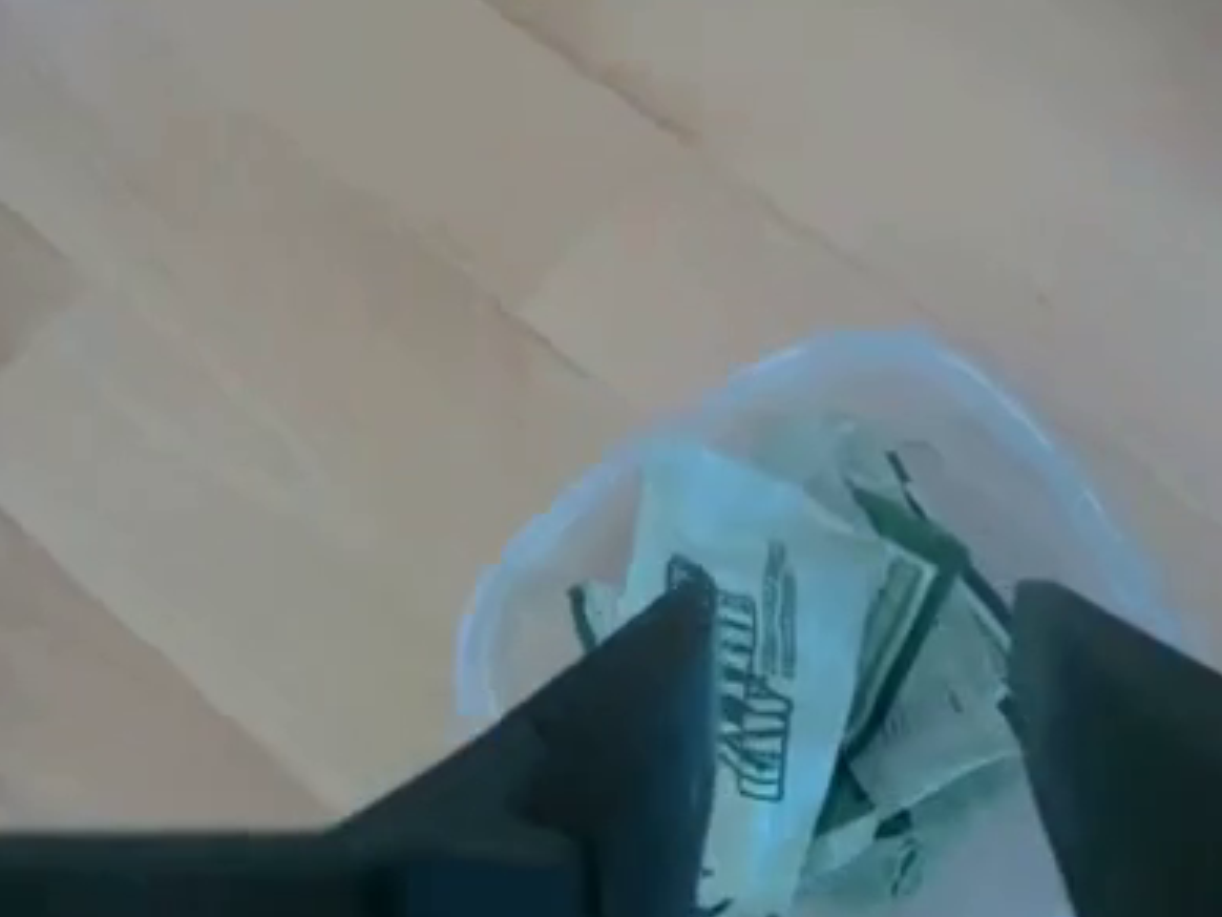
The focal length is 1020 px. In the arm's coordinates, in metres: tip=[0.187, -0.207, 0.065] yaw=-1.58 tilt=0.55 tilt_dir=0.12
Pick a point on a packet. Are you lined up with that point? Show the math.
Packet: at (751, 691)
Where the gripper would land: (849, 647)
Gap right in the picture ≈ -0.011 m
Gap up in the picture ≈ -0.005 m
Picture right, in the arm's axes = (cos(yaw), sin(yaw)) = (cos(-1.58), sin(-1.58)) = (-0.009, -1.000)
Picture up, in the arm's axes = (-sin(yaw), cos(yaw)) = (1.000, -0.009)
Move = gap right × picture right + gap up × picture up = -0.011 × (-0.009, -1.000) + (-0.005) × (1.000, -0.009) = (-0.005, 0.011) m
Goal = tip + move = (0.187, -0.207) + (-0.005, 0.011) = (0.182, -0.196) m
Distance to move = √((-0.005)² + 0.011²) = 0.012 m
Lined up (within 0.02 m)? 0.012 < 0.02, so yes
